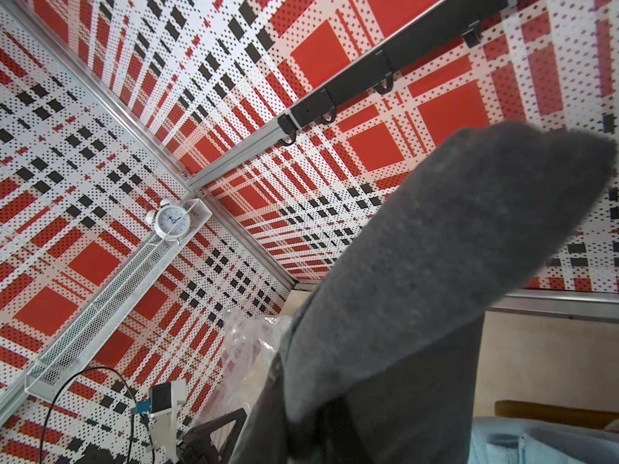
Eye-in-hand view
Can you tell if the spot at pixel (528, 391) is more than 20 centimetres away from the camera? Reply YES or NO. YES
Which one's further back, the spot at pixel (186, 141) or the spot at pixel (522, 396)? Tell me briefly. The spot at pixel (186, 141), by depth.
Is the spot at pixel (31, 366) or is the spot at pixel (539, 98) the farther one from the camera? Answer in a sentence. The spot at pixel (31, 366) is the more distant one.
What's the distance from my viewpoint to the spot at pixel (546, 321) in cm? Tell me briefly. Roughly 44.1 centimetres from the viewpoint.
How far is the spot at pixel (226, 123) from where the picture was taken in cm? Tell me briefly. Estimated at 51.4 centimetres.
